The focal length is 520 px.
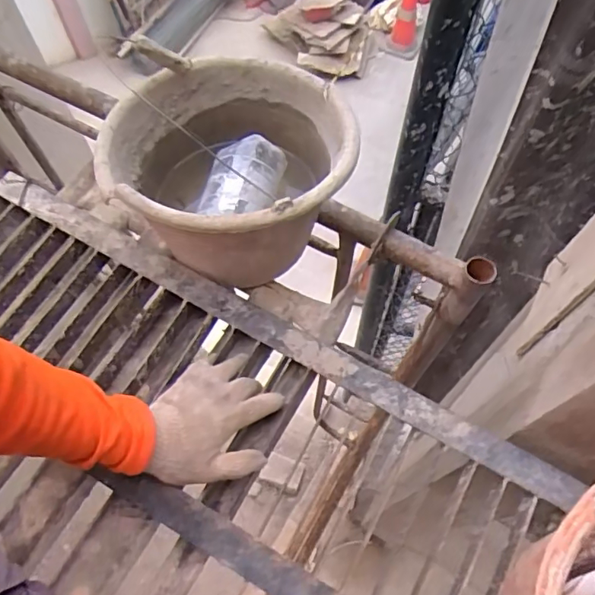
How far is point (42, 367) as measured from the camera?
474mm

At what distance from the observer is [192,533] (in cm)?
55.6

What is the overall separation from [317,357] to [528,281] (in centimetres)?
94.2

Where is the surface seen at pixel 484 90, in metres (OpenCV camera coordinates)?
(0.376, -0.416, 1.060)

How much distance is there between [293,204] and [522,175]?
0.76 metres

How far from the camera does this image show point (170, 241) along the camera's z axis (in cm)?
65.5

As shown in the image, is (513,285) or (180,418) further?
(513,285)

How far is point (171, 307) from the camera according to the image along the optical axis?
27.40 inches

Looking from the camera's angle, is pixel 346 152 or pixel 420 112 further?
pixel 420 112

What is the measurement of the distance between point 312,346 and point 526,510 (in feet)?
0.99

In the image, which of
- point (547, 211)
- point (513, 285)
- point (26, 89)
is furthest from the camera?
point (513, 285)

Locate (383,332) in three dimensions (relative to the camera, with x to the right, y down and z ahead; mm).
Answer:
(378, 156, 2319)

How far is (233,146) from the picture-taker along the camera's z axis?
0.68 m

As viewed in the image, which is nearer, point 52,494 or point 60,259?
point 52,494

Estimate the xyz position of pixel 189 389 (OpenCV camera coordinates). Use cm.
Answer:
(-12.3, 10.5, 59.6)

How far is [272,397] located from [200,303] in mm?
154

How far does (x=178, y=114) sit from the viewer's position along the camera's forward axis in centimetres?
69.4

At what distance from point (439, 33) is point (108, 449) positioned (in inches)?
37.27

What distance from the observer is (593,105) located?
35.78 inches

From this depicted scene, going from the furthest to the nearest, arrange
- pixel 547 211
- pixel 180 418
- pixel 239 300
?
pixel 547 211 → pixel 239 300 → pixel 180 418

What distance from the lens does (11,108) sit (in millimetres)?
1202

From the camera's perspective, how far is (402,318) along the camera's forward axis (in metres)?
2.19

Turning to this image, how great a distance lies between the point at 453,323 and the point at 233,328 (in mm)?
384
